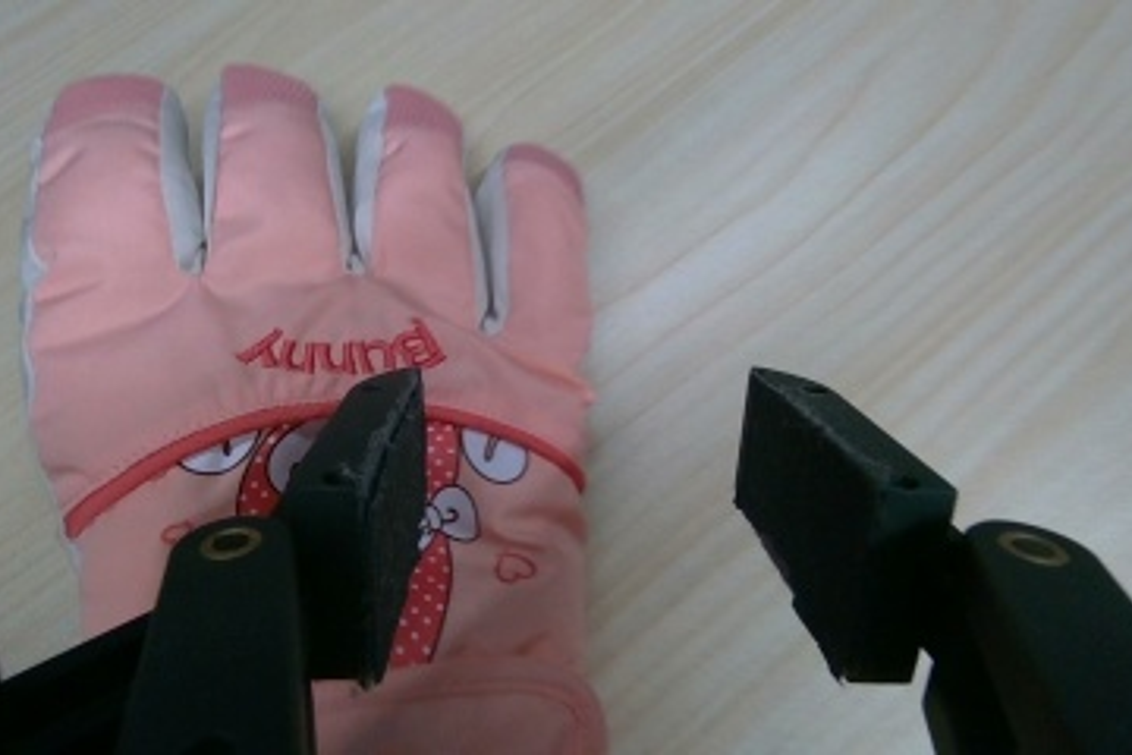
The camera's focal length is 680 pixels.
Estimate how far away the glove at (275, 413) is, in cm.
11.4
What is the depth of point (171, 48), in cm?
19.6
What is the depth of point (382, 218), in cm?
13.6
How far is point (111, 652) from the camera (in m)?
0.059
